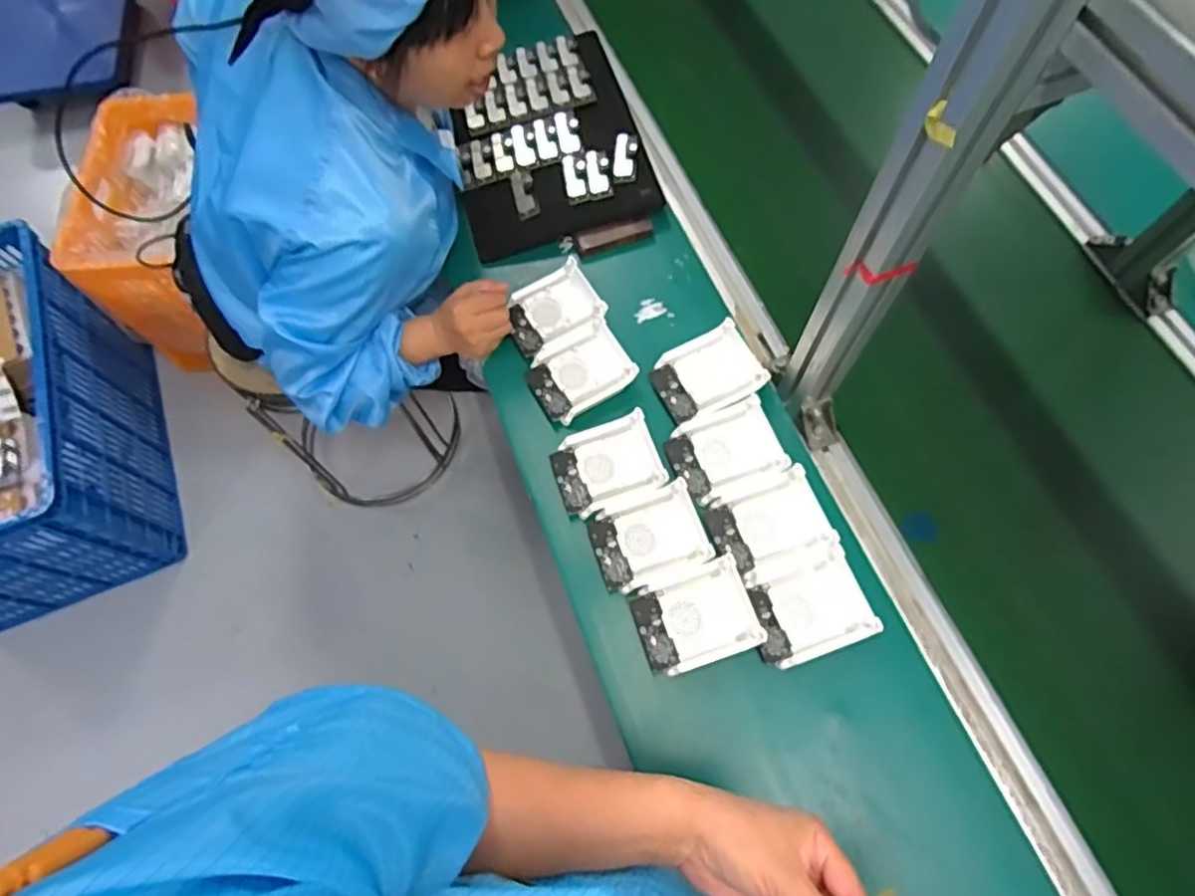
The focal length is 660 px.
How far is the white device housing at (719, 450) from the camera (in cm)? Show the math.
Endpoints: (675, 472), (773, 428)
Physical size ~ 11.3 cm
Apparent size = sqrt((773 - 675)**2 + (472 - 428)**2) = 107 px
Depth = focal length * physical size / apparent size = 660 * 11.3 / 107 = 69.7 cm
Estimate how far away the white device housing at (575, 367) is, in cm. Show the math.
Endpoints: (536, 401), (621, 346)
Physical size ~ 11.6 cm
Apparent size = sqrt((621 - 536)**2 + (401 - 346)**2) = 101 px
Depth = focal length * physical size / apparent size = 660 * 11.6 / 101 = 75.8 cm
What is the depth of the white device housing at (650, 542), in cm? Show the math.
Endpoints: (597, 560), (699, 516)
Physical size ~ 11.3 cm
Apparent size = sqrt((699 - 597)**2 + (560 - 516)**2) = 111 px
Depth = focal length * physical size / apparent size = 660 * 11.3 / 111 = 67.2 cm
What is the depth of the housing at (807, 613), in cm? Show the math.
Endpoints: (759, 652), (866, 596)
Physical size ~ 11.8 cm
Apparent size = sqrt((866 - 759)**2 + (652 - 596)**2) = 121 px
Depth = focal length * physical size / apparent size = 660 * 11.8 / 121 = 64.4 cm
